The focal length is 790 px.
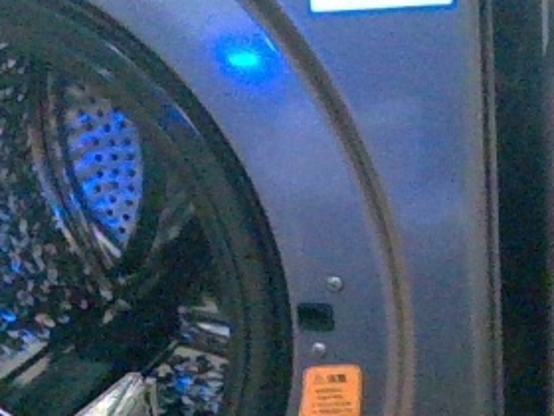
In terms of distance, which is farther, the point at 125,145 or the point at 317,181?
the point at 125,145

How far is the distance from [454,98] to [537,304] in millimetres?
126

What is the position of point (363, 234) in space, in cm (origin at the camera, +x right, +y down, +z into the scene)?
(4.0, 1.2, 36.4)

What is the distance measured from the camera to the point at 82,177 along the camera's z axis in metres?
0.894

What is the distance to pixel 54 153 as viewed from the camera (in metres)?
0.870

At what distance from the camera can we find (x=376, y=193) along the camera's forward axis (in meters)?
0.354

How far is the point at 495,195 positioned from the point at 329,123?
8.2 centimetres

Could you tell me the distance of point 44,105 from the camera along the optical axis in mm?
858

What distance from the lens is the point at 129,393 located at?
94 millimetres

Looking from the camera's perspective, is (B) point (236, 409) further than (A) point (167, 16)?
Yes

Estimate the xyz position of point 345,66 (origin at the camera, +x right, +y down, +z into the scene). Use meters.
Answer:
(0.030, -0.061, 0.339)

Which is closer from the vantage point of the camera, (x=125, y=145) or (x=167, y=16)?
(x=167, y=16)

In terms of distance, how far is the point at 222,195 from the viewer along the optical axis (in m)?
0.386

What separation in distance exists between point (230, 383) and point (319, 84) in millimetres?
171

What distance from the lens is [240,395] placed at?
42.3 centimetres

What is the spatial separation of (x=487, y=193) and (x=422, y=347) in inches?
3.21

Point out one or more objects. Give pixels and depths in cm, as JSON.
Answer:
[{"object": "orange sticker", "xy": [325, 415], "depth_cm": 40.6}]

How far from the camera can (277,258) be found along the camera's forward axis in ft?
1.278
